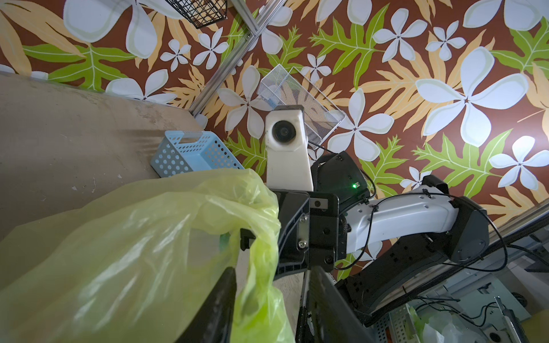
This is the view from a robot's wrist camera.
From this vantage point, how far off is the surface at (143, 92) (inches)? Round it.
23 inches
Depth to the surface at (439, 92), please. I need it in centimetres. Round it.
60 centimetres
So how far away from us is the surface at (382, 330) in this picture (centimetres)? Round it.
68 centimetres
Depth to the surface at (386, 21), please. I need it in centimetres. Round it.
62 centimetres
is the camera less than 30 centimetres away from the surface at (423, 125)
no
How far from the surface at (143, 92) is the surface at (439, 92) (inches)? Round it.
36 inches
